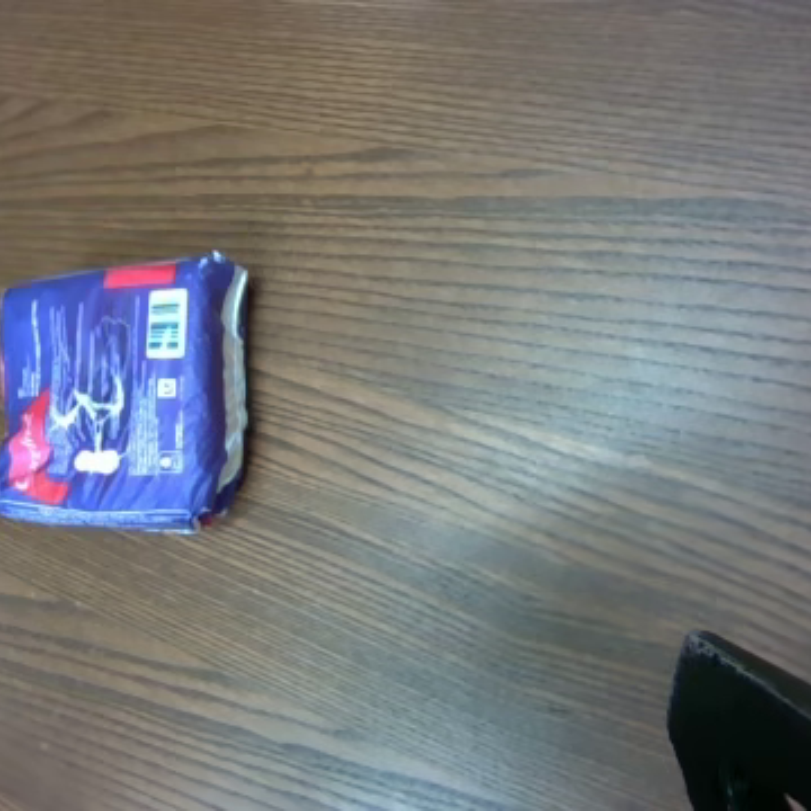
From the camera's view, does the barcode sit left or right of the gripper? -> left
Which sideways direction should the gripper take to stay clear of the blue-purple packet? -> right
